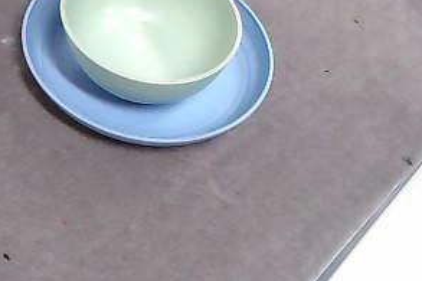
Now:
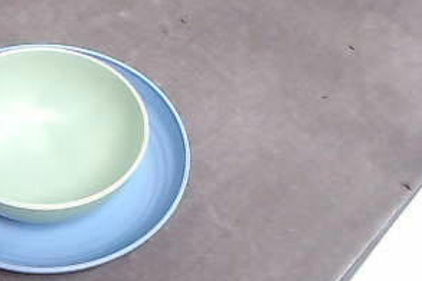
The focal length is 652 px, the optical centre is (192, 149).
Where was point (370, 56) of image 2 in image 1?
[375, 30]
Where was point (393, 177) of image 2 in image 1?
[395, 153]
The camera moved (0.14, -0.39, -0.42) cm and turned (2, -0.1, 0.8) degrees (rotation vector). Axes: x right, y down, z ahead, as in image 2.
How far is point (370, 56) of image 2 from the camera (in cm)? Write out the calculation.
In image 1: (375, 30)
Lens distortion: small
Corrected for the turn = (375, 30) rotated by (-2, 0.1, -0.8) degrees = (374, 51)
Shift in y = 51 - 56 = -5 px, too small to triangulate
Depth: about 63.0 cm
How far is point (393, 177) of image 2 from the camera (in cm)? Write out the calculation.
In image 1: (395, 153)
Lens distortion: small
Corrected for the turn = (395, 153) rotated by (-2, 0.1, -0.8) degrees = (397, 173)
Shift in x = 397 - 393 = 4 px, too small to triangulate
Depth: about 53.8 cm
